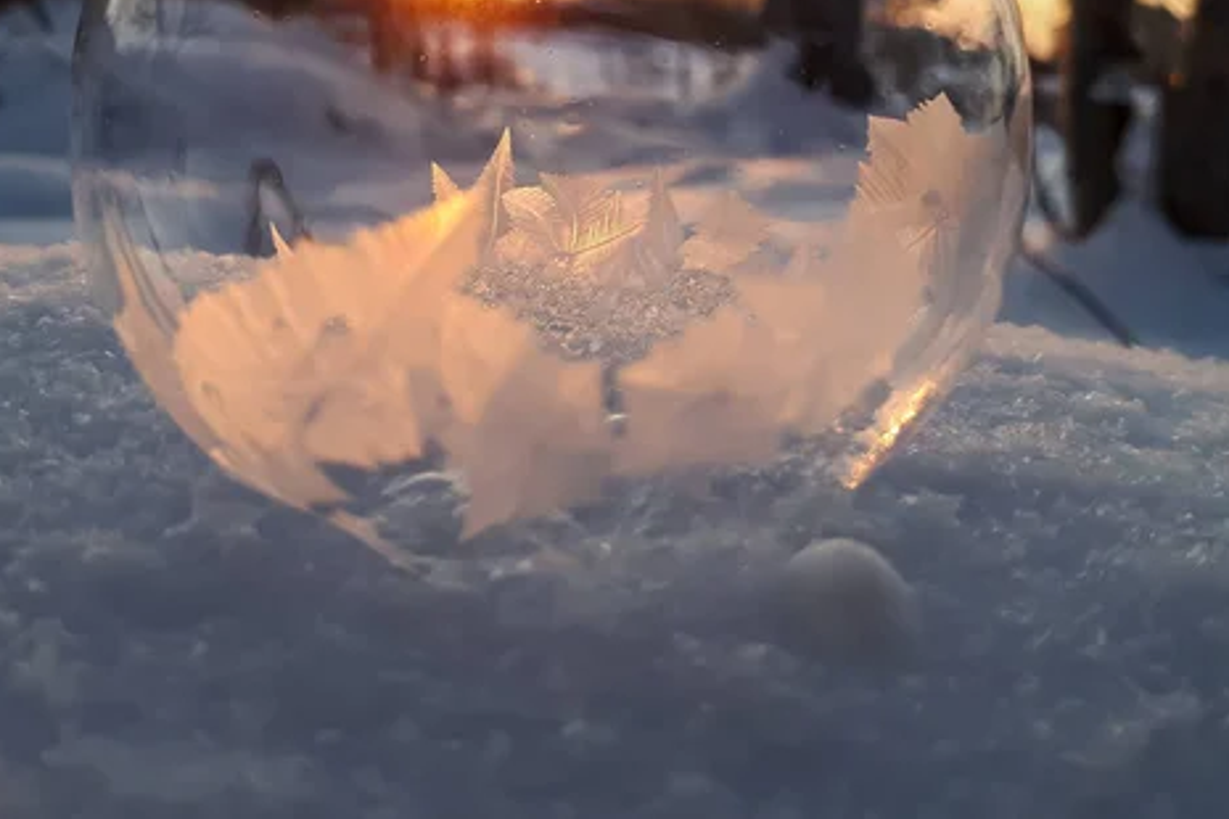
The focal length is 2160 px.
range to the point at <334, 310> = 22.2 cm
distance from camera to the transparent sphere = 22.5 cm
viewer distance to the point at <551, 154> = 22.4 cm
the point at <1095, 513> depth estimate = 25.1 cm
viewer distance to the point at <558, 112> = 22.5 cm
